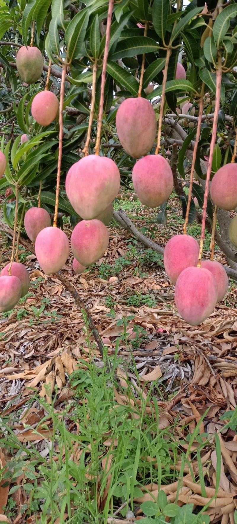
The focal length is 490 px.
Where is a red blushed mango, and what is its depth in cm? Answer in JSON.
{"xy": [92, 185], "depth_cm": 89.5}
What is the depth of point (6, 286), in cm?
132.3
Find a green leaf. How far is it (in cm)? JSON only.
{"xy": [76, 33], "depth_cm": 100.4}
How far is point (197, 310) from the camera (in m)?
0.999
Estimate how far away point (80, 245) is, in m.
1.080
